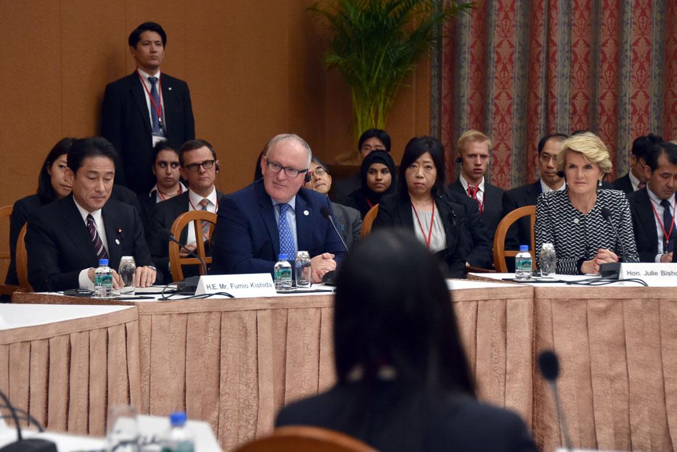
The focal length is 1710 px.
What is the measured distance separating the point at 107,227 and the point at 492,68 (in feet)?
26.0

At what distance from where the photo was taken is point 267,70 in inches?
580

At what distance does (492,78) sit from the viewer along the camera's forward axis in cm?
1500

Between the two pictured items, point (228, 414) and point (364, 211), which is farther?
point (364, 211)

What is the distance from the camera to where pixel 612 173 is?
48.7ft

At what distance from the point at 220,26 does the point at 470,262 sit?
210 inches

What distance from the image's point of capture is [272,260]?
7.44 m

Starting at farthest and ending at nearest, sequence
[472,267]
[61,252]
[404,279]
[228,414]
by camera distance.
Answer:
[472,267]
[61,252]
[228,414]
[404,279]

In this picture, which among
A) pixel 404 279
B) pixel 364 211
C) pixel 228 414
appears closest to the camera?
pixel 404 279

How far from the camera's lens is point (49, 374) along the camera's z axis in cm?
503

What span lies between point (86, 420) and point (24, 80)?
556 cm

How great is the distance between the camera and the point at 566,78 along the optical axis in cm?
1481

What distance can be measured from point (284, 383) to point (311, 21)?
10003 millimetres

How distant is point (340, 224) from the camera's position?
9.61 meters

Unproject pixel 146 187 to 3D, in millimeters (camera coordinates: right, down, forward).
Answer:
(-1286, -258, 11406)

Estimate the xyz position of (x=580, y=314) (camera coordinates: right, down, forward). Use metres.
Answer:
(0.89, 0.32, 6.25)

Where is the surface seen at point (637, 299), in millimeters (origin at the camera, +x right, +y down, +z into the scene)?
(1093, 268, 6230)

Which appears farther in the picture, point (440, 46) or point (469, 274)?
point (440, 46)

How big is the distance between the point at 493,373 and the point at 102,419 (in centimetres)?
159

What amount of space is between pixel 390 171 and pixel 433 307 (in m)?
8.80

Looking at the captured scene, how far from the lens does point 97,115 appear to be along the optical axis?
37.7 ft

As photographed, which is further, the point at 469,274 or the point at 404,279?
the point at 469,274

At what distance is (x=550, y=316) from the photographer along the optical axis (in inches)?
248
